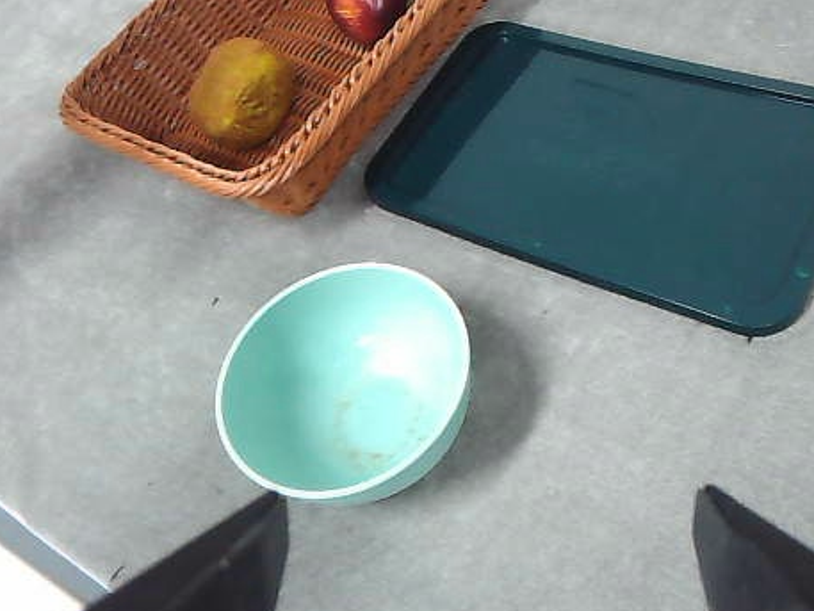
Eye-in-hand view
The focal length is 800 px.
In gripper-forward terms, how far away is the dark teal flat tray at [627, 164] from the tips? ~35.4cm.
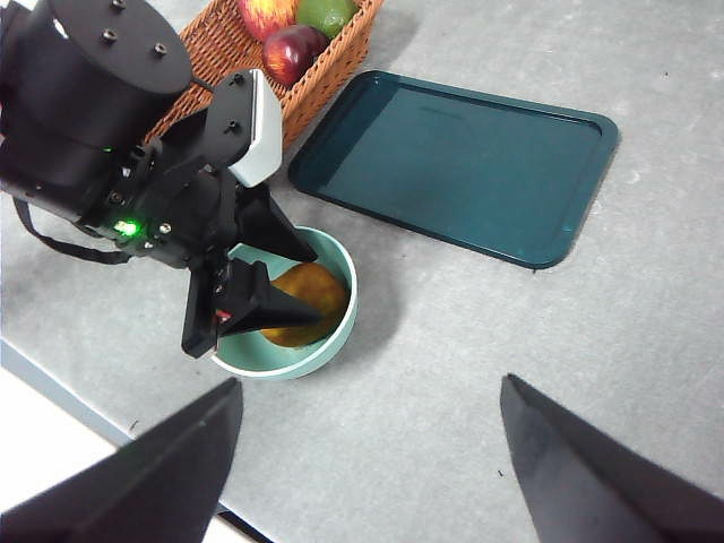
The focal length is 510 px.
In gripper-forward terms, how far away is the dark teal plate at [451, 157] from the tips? ~35.9cm.
